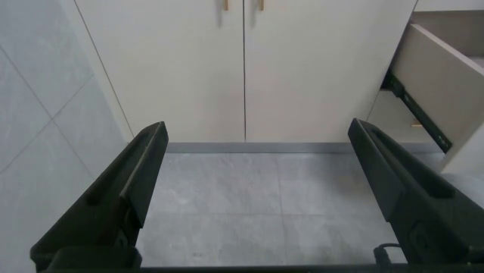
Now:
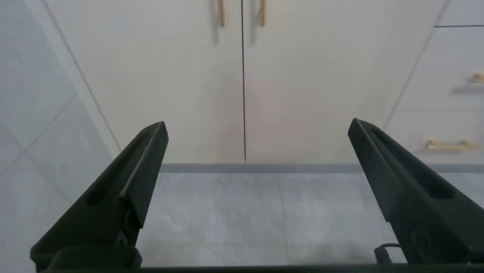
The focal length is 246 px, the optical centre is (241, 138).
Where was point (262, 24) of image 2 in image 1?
[261, 8]
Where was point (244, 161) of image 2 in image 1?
[244, 140]
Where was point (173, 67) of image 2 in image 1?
[181, 48]
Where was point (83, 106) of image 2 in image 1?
[98, 85]
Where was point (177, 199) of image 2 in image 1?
[182, 175]
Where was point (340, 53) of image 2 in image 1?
[330, 36]
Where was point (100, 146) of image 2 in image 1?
[112, 124]
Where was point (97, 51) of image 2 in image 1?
[114, 33]
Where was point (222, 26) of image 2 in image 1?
[226, 9]
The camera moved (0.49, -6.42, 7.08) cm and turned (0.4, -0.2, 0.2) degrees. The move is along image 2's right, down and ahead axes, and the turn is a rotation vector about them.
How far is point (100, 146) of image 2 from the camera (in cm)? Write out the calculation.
Same point in image 1: (112, 124)
Lens distortion: small
Corrected for the turn = (112, 124) rotated by (-0.4, 0.2, -0.2) degrees = (113, 126)
Disparity in y = 126 - 146 = -20 px
Pixels from centre = 126 - 138 = -12 px
Depth = (focal length × move down - pixels from centre × move ahead) / disparity = (246 × (-6.42) - (-12) × 7.08) / (-20) = (-1579.32 - (-84.96)) / (-20) = -1494.36 / (-20) = 74.7 cm
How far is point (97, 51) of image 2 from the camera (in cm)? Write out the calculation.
Same point in image 1: (114, 33)
Lens distortion: small
Corrected for the turn = (114, 33) rotated by (-0.4, 0.2, -0.2) degrees = (115, 36)
Disparity in x = 115 - 97 = 18 px
Pixels from centre = 115 - 241 = -126 px
Depth = (focal length × move right - pixels from centre × move ahead) / disparity = (246 × 0.49 - (-126) × 7.08) / 18 = (120.54 - (-892.08)) / 18 = 1012.62 / 18 = 56.3 cm
